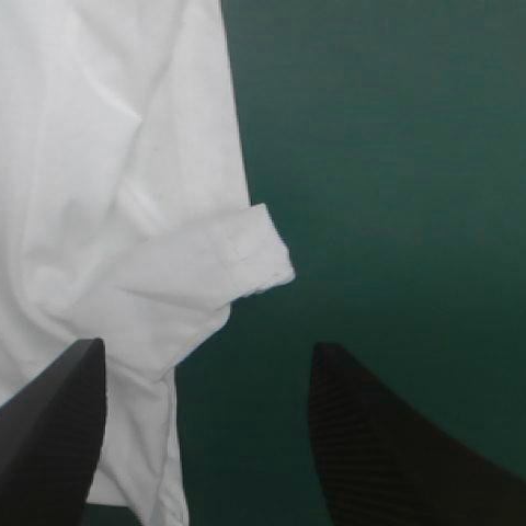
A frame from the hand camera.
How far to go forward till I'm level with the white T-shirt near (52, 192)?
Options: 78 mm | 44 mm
78 mm
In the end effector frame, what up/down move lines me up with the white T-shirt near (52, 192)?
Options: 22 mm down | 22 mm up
22 mm up
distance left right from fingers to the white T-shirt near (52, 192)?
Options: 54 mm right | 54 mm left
54 mm left
